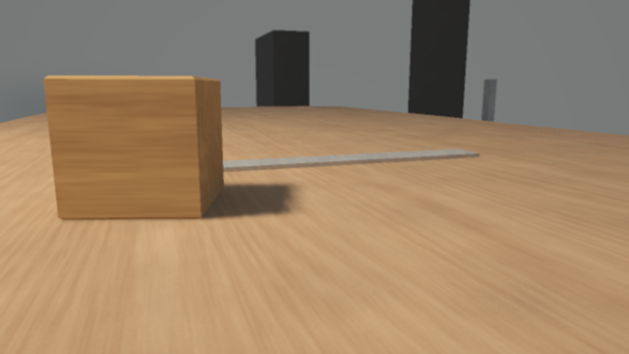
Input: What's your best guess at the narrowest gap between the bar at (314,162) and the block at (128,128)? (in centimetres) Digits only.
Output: 4
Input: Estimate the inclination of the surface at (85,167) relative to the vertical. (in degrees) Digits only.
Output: 0
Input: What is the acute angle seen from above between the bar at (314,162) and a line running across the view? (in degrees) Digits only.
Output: 20
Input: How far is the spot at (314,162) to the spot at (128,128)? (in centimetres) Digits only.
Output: 16
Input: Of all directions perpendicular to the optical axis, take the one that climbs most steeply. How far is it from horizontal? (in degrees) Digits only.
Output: 79
